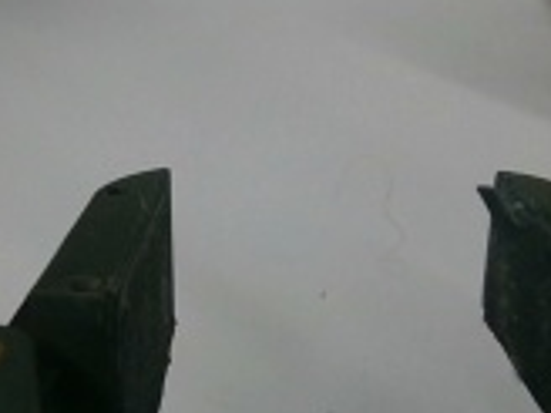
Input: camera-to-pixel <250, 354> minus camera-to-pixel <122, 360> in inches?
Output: 3.7
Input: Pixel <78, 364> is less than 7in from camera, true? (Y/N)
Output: Y
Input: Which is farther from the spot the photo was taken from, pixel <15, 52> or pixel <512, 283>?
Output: pixel <15, 52>
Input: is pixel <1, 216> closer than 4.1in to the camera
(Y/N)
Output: N
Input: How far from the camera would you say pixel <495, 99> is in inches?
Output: 8.6
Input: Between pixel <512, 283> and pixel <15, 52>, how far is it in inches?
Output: 8.6
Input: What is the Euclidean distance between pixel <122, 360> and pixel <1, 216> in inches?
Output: 5.7
